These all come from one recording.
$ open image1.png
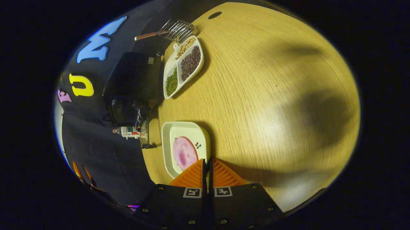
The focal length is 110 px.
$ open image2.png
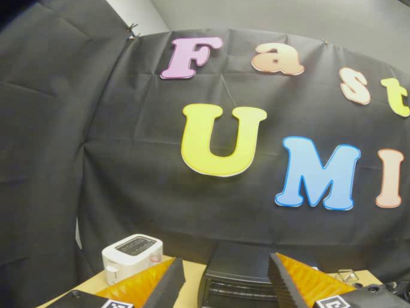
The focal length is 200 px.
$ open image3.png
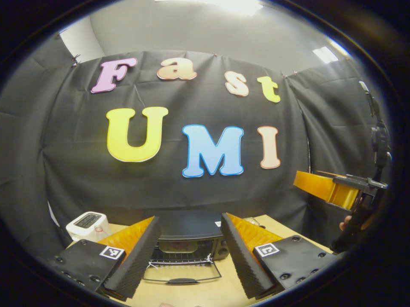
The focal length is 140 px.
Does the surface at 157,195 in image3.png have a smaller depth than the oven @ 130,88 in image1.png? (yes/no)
no
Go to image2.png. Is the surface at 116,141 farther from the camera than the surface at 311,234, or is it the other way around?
the surface at 116,141
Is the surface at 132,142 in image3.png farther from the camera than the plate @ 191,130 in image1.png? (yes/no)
yes
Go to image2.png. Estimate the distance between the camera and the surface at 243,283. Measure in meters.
0.353m
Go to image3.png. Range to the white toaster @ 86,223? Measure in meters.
0.335m
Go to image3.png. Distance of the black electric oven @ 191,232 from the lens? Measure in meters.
0.397m
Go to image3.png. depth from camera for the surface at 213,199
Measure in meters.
0.748m
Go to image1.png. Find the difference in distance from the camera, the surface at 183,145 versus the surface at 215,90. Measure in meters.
0.049m
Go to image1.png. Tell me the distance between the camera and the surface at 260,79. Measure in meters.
0.090m
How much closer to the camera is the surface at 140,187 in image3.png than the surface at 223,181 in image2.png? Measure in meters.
0.110m
